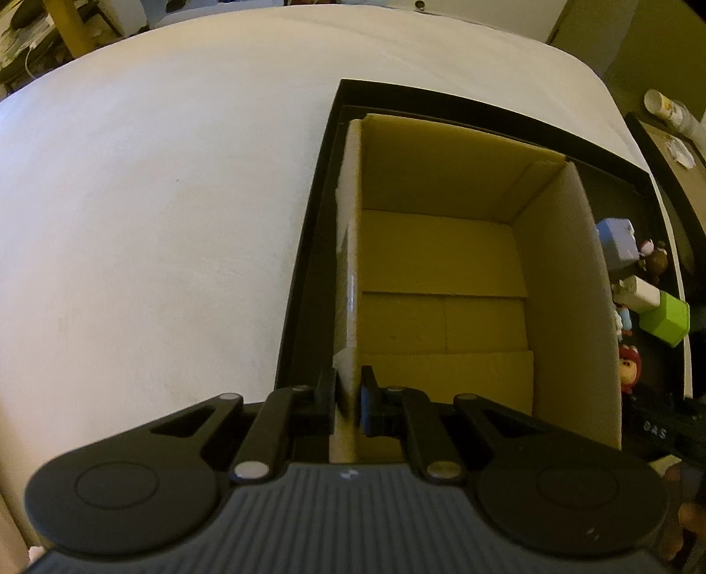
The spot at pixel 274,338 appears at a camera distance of 8.6in.
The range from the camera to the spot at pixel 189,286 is 9.0in.
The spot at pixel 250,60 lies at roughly 12.1in from the camera.
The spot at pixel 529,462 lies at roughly 2.2in from the camera.
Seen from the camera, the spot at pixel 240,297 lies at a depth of 8.9in.
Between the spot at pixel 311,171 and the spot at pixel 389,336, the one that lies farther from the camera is the spot at pixel 311,171.
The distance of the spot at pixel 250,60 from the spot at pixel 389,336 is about 13.9in.
